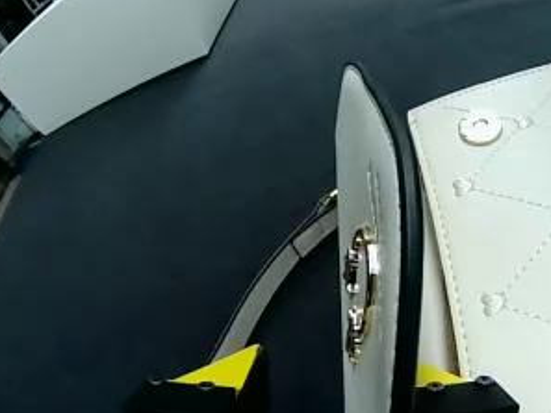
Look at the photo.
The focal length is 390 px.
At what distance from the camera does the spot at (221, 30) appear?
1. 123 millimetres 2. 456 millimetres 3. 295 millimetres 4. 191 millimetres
2
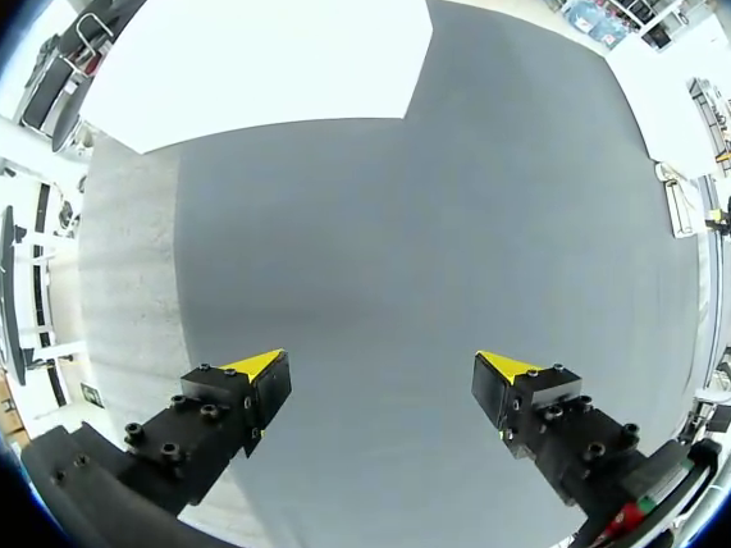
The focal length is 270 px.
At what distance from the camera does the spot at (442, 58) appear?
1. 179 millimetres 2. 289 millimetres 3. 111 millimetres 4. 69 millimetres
2
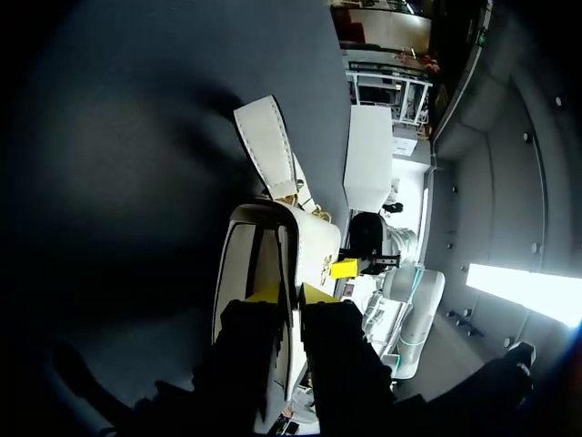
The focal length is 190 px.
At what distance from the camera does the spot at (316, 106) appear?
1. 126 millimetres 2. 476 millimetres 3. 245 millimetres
3
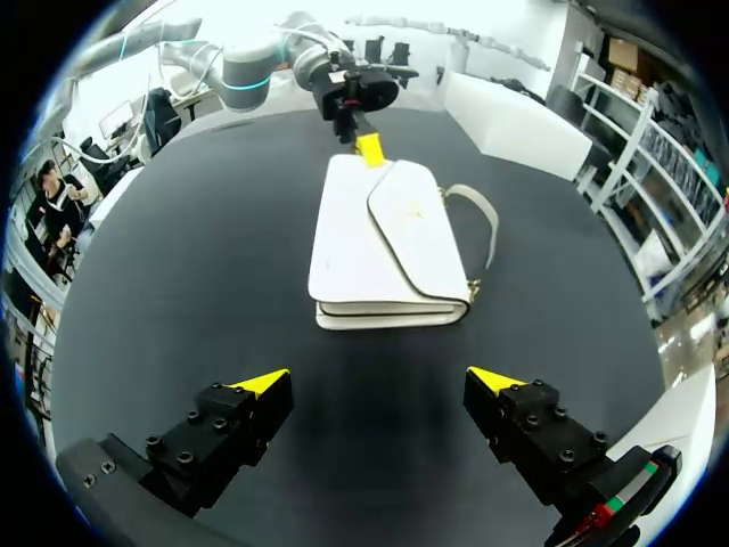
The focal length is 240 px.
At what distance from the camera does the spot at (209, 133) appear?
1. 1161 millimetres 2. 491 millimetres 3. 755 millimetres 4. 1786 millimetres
2
